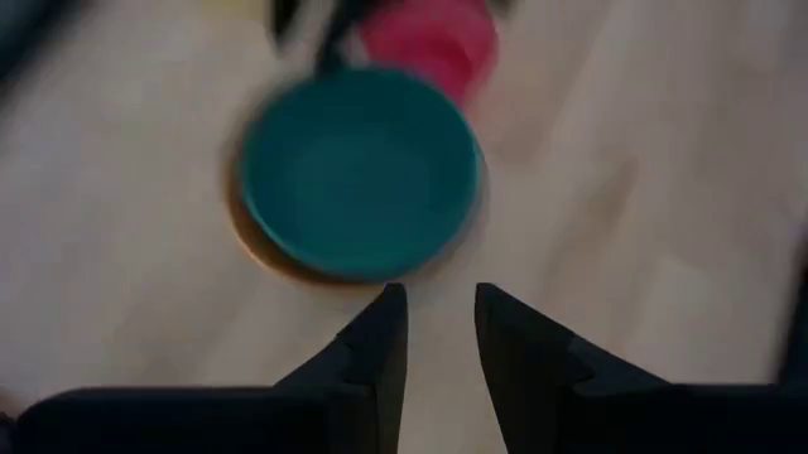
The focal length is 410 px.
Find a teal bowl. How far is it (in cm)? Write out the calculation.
Position in the image: (360, 163)
Endpoints: (284, 94), (440, 249)
Span in the image = √((440 − 284)² + (249 − 94)²) = 220 px
Actual span ≈ 15.1 cm
Distance from the camera = focal length × actual span / span in the image = 410 × 15.1 / 220 = 28.1 cm
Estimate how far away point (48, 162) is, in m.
0.369
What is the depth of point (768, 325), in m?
0.354
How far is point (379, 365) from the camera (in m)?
0.063
